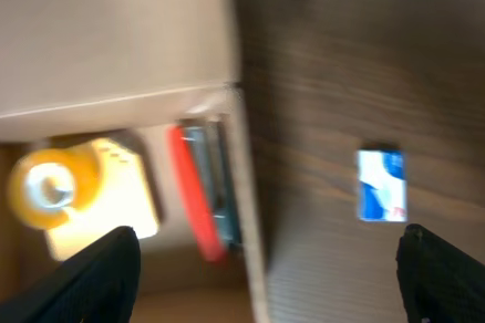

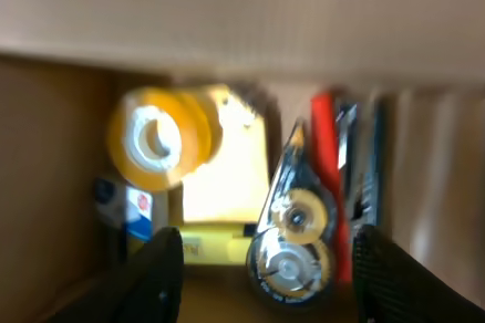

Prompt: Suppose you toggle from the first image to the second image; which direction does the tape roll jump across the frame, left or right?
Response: right

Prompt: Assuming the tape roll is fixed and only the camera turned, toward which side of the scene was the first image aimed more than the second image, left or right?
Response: right

